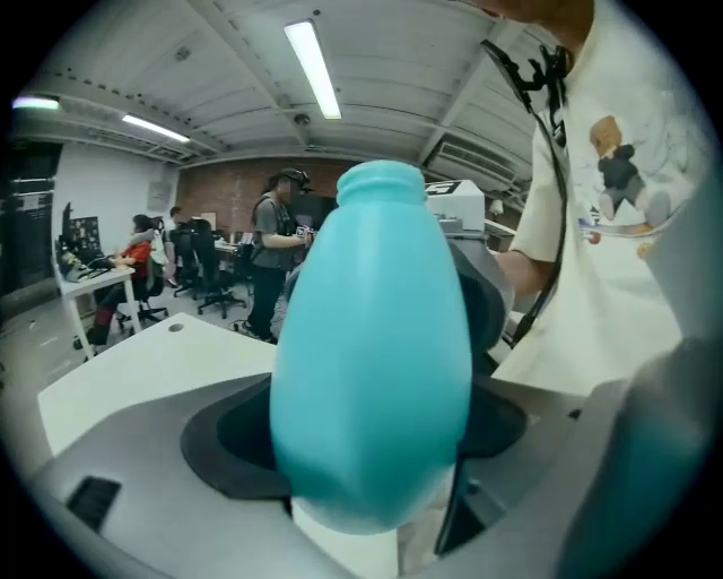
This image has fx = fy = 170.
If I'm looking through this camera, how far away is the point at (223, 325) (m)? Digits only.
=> 1.653
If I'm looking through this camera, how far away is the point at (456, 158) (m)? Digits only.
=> 1.937
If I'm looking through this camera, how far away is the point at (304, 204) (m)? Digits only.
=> 2.468
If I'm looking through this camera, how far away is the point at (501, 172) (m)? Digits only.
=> 1.909
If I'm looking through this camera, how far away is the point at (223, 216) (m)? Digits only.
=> 2.908
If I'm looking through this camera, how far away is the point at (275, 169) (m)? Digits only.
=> 2.690
